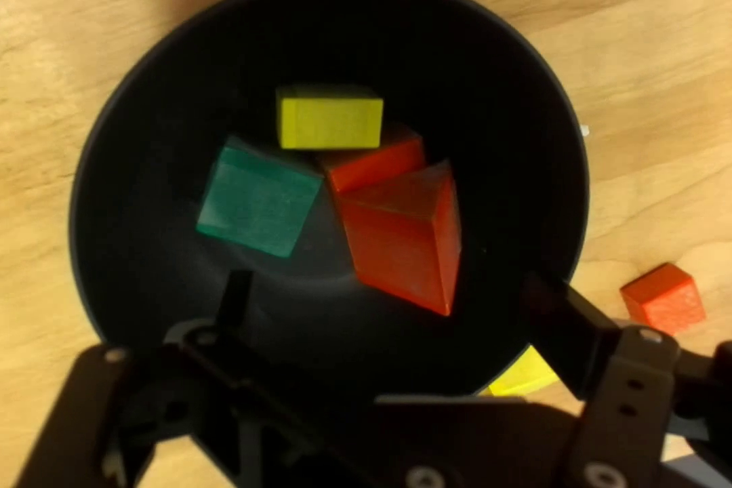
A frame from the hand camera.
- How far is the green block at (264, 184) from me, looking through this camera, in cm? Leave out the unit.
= 19
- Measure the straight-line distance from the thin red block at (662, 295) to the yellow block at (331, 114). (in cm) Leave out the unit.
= 20
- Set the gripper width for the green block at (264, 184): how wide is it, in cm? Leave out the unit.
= 4
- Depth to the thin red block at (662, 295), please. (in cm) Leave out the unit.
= 25
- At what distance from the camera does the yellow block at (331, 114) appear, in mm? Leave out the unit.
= 176
